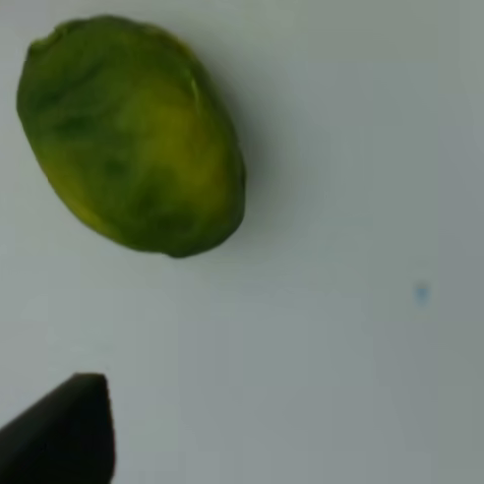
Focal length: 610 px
Measure the gap from the fingertips to the lime at [130, 138]. Measure in m.

about 0.099 metres

